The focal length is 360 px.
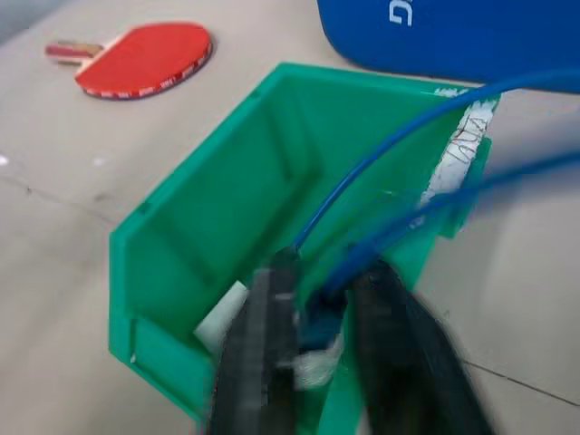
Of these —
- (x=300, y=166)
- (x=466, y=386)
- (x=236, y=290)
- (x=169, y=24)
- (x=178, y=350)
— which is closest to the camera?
(x=466, y=386)

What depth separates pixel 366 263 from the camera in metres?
0.080

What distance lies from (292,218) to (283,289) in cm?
14.7

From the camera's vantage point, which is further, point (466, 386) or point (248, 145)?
point (248, 145)

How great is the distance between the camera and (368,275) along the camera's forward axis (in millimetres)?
77

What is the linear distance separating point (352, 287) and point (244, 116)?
12.9 centimetres

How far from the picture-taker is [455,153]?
0.134 meters

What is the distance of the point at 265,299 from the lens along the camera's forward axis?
7.2 centimetres

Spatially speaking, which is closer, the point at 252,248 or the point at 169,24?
the point at 252,248

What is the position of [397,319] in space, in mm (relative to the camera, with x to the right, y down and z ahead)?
(22, 19, 68)

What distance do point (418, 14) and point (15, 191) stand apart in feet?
1.193

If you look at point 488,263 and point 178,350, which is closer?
point 178,350

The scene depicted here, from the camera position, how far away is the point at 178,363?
13.8 centimetres

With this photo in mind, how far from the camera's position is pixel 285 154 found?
0.690 ft

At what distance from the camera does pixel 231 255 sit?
0.657 feet

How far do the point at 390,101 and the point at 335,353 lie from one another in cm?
13.6

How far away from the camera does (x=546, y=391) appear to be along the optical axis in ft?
0.473

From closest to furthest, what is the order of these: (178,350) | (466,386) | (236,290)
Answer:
(466,386) → (178,350) → (236,290)

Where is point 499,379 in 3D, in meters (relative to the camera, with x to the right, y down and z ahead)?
(0.092, 0.067, 0.150)

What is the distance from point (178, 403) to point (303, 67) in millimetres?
172

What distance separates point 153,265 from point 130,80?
28.7 centimetres

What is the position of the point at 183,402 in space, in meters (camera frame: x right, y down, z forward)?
(-0.038, 0.070, 0.137)

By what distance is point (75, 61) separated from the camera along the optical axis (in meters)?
0.444
